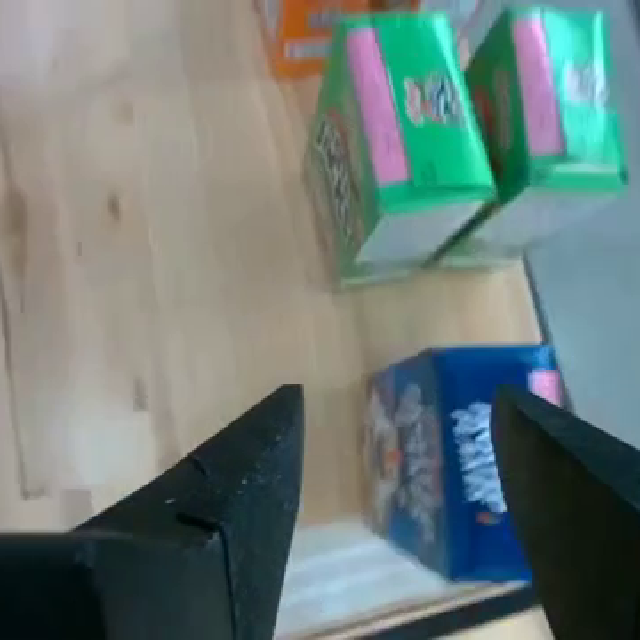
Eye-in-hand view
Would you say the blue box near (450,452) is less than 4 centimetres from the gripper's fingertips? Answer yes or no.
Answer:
no
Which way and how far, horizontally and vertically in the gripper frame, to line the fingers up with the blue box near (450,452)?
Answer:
right: 1.7 centimetres, then down: 4.5 centimetres
